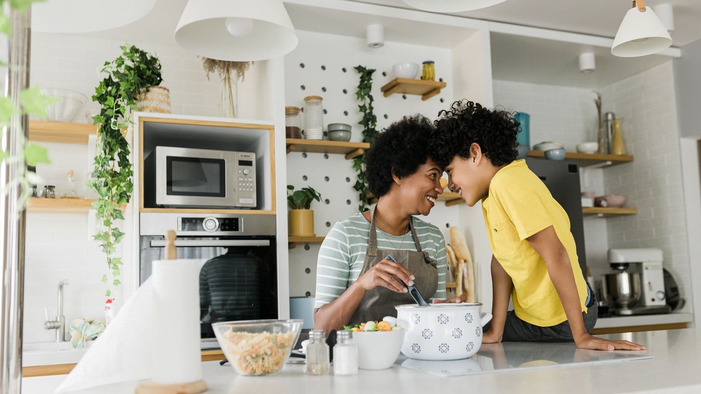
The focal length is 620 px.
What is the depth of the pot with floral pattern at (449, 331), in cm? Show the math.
Opposite edges: (396, 321), (491, 318)
Physical size ~ 21.8 cm
Size in the image = sqrt((491 - 396)**2 + (321 - 318)**2) = 95 px
Distance from the camera = focal length * physical size / size in the image = 620 * 21.8 / 95 = 142.3 cm
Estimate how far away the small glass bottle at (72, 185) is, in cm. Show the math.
Opposite edges: (69, 169), (72, 197)
Physical size ~ 16.4 cm
Size in the image = sqrt((72 - 69)**2 + (197 - 169)**2) = 28 px
Distance from the camera = focal length * physical size / size in the image = 620 * 16.4 / 28 = 363.1 cm
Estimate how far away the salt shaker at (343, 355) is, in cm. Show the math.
Opposite edges: (344, 329), (345, 375)
Physical size ~ 9.2 cm
Size in the image = sqrt((345 - 344)**2 + (375 - 329)**2) = 46 px
Distance from the camera = focal length * physical size / size in the image = 620 * 9.2 / 46 = 124.0 cm
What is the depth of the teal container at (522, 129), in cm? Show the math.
Opposite edges: (521, 111), (521, 146)
Physical size ~ 23.9 cm
Size in the image = 146 - 111 = 35 px
Distance from the camera = focal length * physical size / size in the image = 620 * 23.9 / 35 = 423.4 cm
